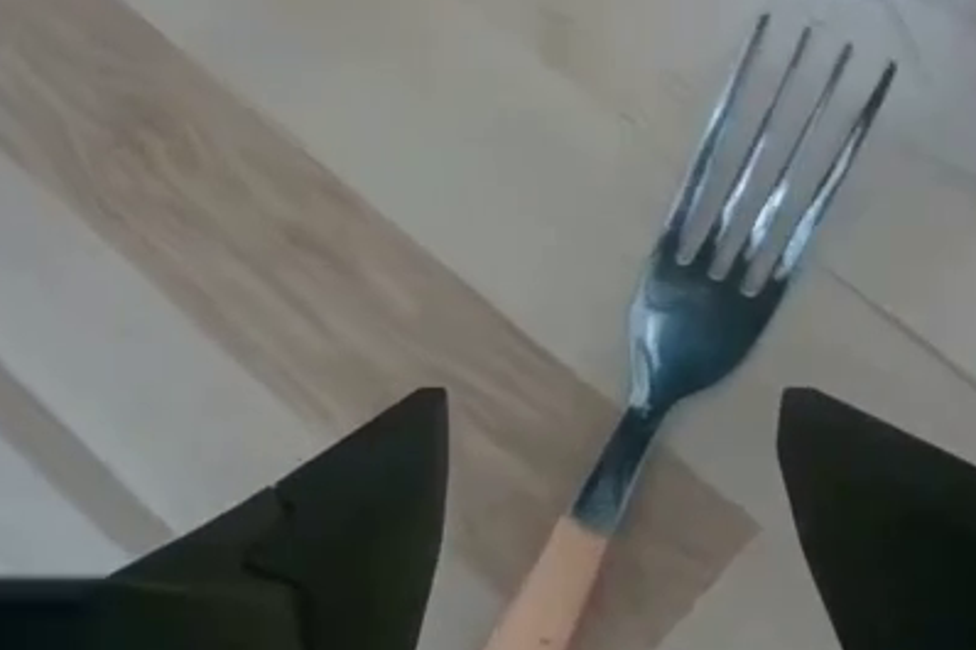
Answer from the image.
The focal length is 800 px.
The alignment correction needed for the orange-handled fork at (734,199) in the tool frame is 23 millimetres right and 20 millimetres up.
